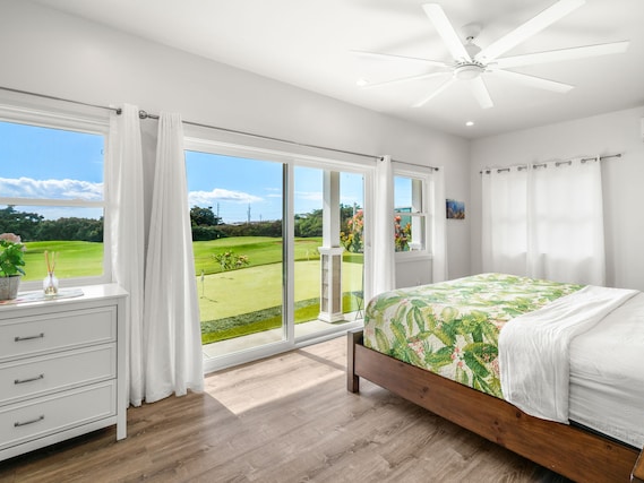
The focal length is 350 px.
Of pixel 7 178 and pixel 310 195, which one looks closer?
pixel 7 178

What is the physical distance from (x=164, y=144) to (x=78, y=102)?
0.55m

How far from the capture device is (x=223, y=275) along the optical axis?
312cm

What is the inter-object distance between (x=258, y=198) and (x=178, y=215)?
34.7 inches

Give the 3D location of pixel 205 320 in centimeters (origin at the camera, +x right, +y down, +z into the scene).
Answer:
(-101, 69, 305)

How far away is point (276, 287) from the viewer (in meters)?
3.41

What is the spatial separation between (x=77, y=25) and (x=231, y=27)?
0.98 meters

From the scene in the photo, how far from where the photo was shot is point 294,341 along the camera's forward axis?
11.4ft

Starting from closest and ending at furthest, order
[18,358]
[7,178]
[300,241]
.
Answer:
1. [18,358]
2. [7,178]
3. [300,241]

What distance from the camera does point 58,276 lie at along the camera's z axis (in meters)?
2.33

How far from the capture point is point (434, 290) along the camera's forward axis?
270 centimetres

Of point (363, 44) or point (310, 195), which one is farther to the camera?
point (310, 195)

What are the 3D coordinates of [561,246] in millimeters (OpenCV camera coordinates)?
(2989, 57, 4179)

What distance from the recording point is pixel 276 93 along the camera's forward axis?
10.6ft

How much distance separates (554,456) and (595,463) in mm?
164

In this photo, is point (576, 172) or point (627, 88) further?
point (576, 172)

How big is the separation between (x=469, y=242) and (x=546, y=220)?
1.13 metres

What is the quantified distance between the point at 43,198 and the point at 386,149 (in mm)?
3262

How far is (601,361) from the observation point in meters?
1.42

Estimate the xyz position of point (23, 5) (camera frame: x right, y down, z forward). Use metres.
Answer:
(-1.80, -1.43, 2.15)

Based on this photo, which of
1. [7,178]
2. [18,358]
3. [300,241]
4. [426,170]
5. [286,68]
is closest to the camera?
[18,358]

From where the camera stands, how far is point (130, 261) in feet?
7.81

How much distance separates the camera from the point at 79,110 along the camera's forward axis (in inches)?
91.3
